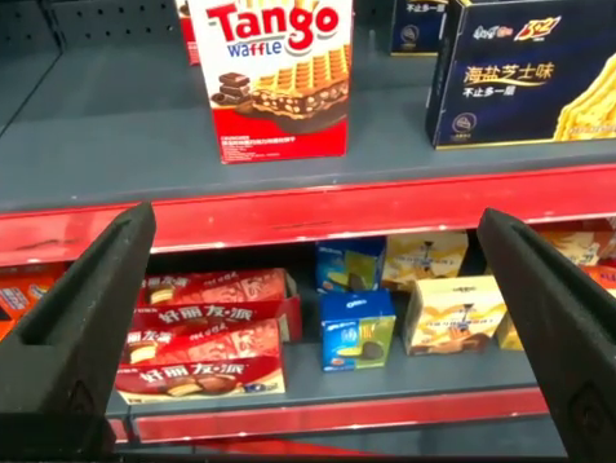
Q: Which of the two, the red-and-white wafer box at x=273, y=71 or the surface at x=562, y=336, is further from the camera?
A: The red-and-white wafer box at x=273, y=71.
Q: What's the 3D distance the surface at x=315, y=374 to the surface at x=275, y=276?
A: Approximately 5.7 inches.
Q: Tell me the distance from the camera to the surface at x=291, y=330.
A: Approximately 23.2 inches.
Q: please estimate depth for the surface at x=173, y=193
A: Approximately 11.2 inches.
Q: For this image, determine the depth of the surface at x=386, y=51.
A: Approximately 16.9 inches.
